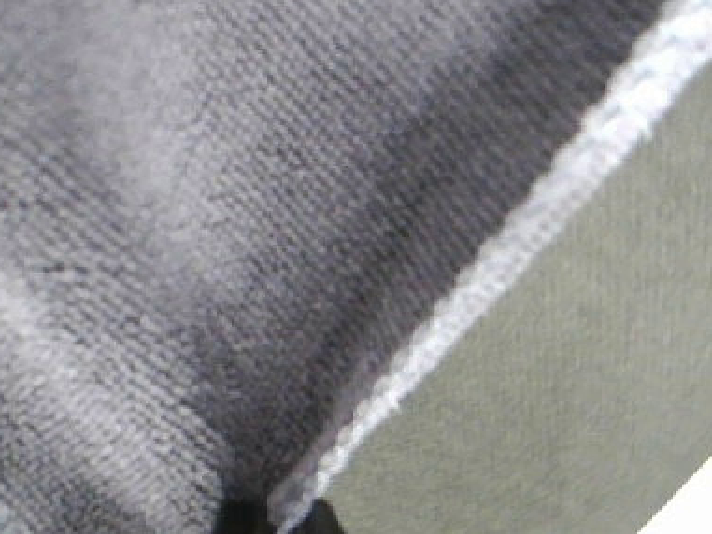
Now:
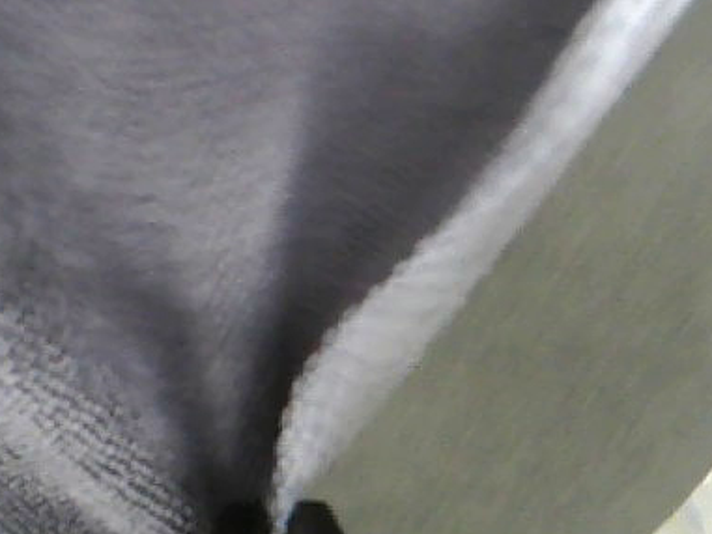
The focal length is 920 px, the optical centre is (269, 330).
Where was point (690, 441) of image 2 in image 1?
out of view
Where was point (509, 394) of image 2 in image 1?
[397, 517]
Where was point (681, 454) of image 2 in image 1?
out of view
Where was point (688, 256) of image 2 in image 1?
[556, 416]
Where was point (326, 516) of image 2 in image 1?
on the gripper
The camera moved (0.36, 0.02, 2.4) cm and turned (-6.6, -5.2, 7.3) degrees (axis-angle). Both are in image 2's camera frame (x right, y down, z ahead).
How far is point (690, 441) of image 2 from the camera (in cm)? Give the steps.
Match in image 1: out of view, so can't triangulate
Estimated depth ≈ 20.5 cm
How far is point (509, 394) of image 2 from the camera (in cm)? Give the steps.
Match in image 1: (397, 517)
Lens distortion: small
Without the rotation = (397, 517) rotated by (6.6, 5.2, -7.3) degrees = (497, 388)
Disparity in x = 497 - 509 = -12 px
Pixels from centre = 497 - 269 = 228 px
Depth = (focal length · move right - pixels from centre · move ahead) / disparity = (920 · 0.36 - 228 · 2.4) / (-12) = (331.2 - 547.2) / (-12) = -216 / (-12) = 18.0 cm
